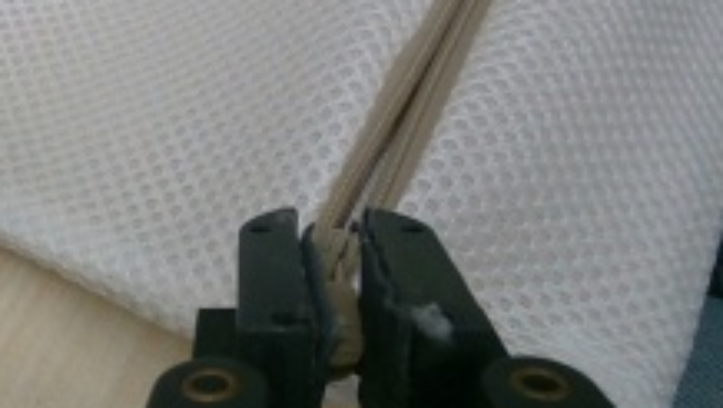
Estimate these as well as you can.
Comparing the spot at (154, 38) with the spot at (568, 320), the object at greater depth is the spot at (154, 38).
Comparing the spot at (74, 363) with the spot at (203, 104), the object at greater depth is the spot at (203, 104).
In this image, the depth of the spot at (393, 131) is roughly 16.9 centimeters.
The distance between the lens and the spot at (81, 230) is 15.5 centimeters.
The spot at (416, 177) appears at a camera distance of 15.7 centimeters.
